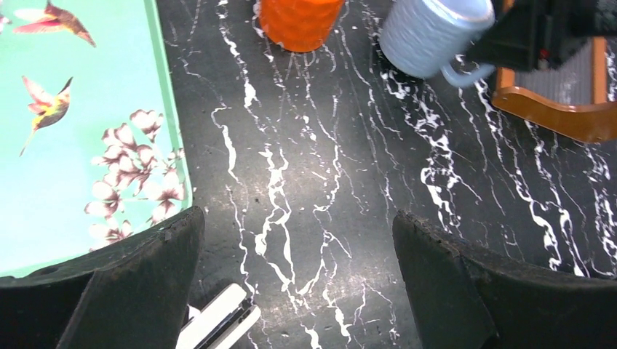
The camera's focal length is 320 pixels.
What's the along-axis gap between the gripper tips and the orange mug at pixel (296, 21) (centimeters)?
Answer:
25.0 cm
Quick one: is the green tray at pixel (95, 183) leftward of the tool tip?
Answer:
yes
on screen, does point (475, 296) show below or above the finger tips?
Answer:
below
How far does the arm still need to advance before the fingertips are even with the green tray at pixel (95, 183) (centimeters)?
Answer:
9.7 cm
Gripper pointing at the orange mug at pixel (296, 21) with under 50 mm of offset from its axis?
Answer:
yes
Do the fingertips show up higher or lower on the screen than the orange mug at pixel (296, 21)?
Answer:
lower
